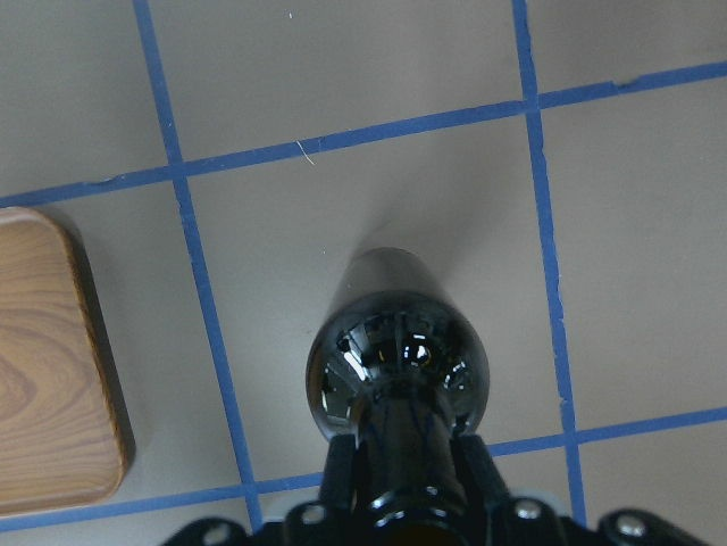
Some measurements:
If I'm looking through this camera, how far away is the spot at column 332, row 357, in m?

0.192 meters

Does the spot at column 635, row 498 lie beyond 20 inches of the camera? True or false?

false

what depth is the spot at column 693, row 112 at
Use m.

0.345 meters

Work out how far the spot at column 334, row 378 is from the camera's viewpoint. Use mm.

189 millimeters

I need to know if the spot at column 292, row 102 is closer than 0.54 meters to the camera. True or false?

true

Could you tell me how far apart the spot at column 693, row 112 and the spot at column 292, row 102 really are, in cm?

26.5 centimeters

